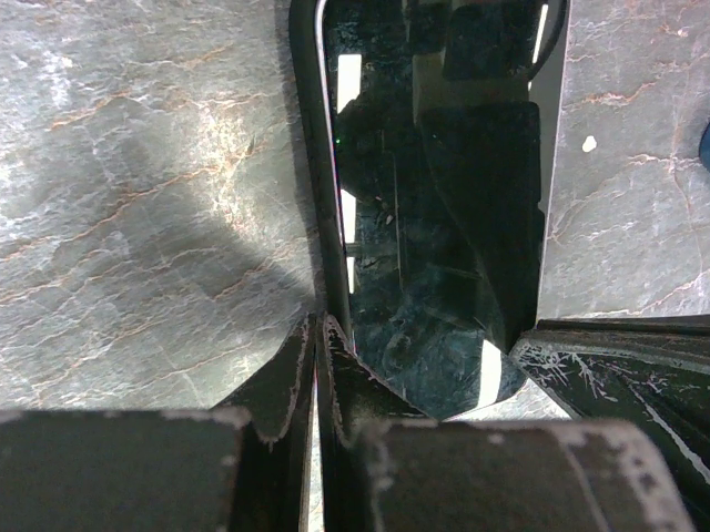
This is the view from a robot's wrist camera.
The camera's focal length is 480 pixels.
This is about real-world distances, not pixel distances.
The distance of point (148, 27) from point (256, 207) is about 5.0cm.
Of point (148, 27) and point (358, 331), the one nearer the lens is point (148, 27).
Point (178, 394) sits 13.8cm from the camera.
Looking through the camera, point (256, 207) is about 13.0cm away.
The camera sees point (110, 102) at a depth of 10.4cm.
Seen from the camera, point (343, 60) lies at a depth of 12.4cm.
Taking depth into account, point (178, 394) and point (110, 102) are 8.2cm apart.
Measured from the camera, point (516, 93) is 15.1cm away.
